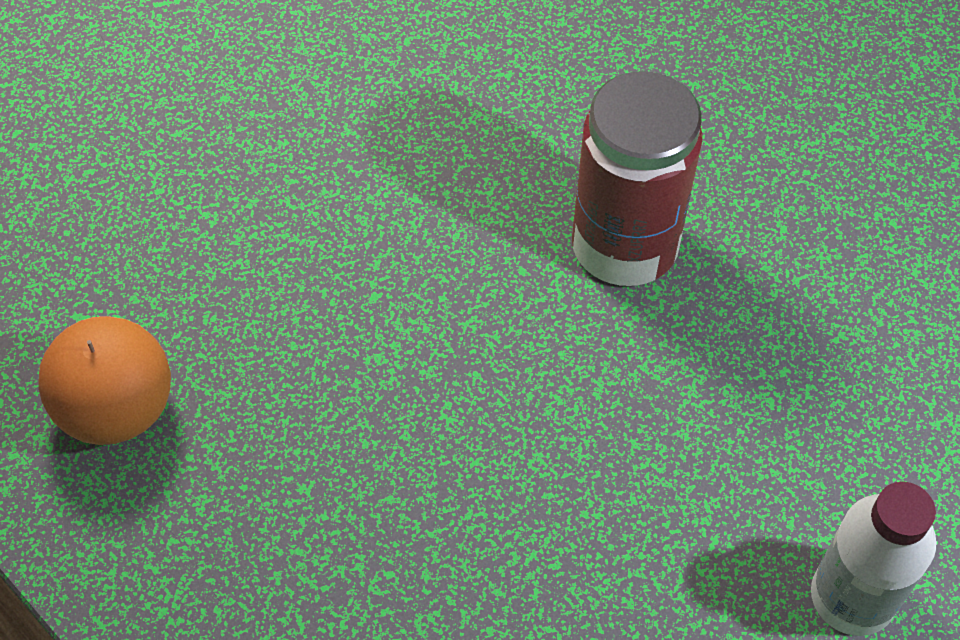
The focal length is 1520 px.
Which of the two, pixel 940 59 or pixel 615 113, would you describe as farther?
pixel 940 59

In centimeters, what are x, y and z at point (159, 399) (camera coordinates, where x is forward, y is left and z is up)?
(90.1, 19.0, -4.7)

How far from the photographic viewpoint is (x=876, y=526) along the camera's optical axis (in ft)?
2.577

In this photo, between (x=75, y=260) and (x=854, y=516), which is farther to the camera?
(x=75, y=260)

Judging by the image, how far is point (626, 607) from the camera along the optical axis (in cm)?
88.0

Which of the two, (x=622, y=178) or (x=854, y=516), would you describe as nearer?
(x=854, y=516)

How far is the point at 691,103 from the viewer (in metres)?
0.893

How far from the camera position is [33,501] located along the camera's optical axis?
0.911 meters

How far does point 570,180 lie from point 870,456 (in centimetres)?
27.3

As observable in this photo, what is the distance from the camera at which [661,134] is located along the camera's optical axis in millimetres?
881

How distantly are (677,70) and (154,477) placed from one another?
1.528 ft

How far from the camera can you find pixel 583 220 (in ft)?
3.136

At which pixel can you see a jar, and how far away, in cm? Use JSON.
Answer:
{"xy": [635, 177], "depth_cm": 88.8}

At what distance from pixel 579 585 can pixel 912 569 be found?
0.192m

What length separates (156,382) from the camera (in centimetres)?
89.6

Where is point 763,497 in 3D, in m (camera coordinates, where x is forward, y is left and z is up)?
(0.916, -0.171, -0.107)

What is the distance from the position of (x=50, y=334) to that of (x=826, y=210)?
0.517 metres

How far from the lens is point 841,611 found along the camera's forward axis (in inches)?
33.55
